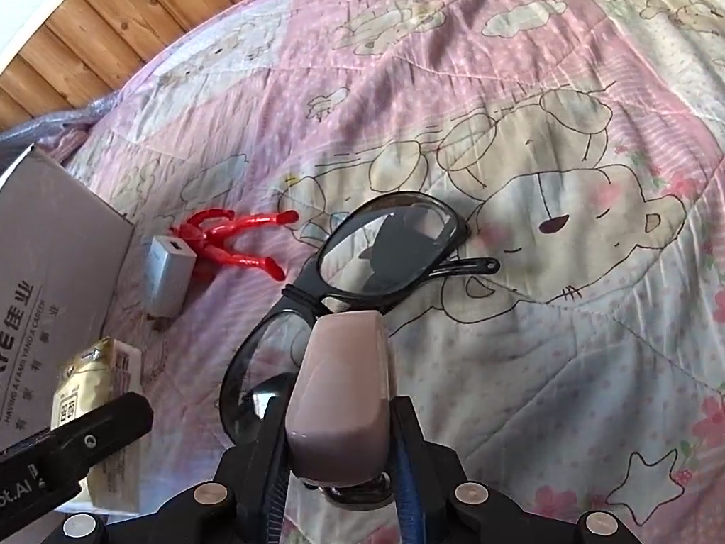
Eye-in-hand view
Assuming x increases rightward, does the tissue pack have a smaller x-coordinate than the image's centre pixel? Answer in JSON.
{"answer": "yes"}
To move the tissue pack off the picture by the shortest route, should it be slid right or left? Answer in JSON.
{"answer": "left"}
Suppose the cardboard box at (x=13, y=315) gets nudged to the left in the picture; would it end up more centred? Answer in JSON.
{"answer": "no"}
